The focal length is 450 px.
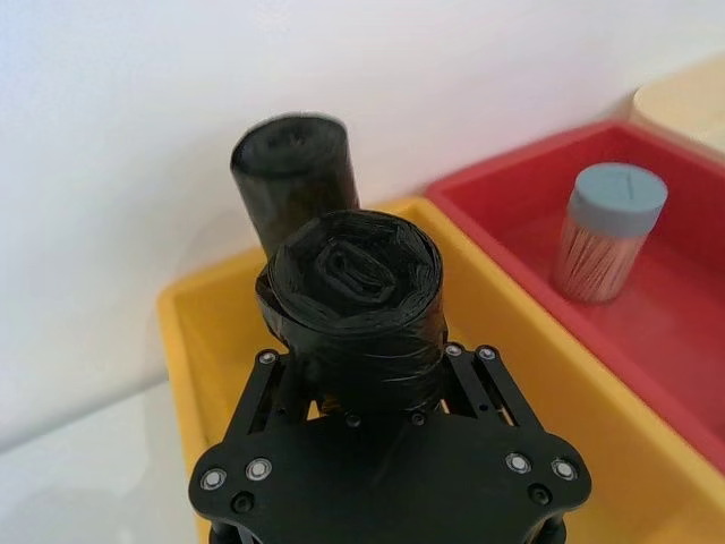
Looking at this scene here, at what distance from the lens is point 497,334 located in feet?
0.847

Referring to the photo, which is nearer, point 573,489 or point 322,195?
point 573,489

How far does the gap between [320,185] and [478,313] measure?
5.82 inches

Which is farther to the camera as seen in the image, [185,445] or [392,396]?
[185,445]

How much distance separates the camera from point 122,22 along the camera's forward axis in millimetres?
184

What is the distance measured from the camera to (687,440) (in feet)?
0.573

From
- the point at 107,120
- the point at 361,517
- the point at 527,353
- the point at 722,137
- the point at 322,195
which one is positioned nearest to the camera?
the point at 361,517

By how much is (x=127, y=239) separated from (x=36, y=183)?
49 millimetres

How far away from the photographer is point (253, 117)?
0.767 feet

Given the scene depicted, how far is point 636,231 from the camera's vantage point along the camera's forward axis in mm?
265

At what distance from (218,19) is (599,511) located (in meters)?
0.295

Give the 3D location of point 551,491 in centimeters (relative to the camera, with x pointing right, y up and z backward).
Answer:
(4.2, -4.8, -9.8)

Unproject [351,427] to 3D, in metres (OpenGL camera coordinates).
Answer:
(-0.003, -0.040, -0.115)

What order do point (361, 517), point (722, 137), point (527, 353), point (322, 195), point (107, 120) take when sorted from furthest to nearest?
point (722, 137) → point (527, 353) → point (107, 120) → point (322, 195) → point (361, 517)

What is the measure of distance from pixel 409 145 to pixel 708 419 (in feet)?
0.778

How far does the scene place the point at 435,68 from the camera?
264mm

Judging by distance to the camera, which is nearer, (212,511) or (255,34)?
(212,511)

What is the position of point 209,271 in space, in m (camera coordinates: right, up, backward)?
(-0.095, 0.001, -0.276)

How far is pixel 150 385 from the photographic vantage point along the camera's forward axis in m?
0.305

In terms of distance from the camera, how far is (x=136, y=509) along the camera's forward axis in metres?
0.245

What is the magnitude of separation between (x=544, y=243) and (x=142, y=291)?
29.9 cm

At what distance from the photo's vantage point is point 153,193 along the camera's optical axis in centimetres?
23.3

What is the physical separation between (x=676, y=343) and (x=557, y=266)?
88 millimetres
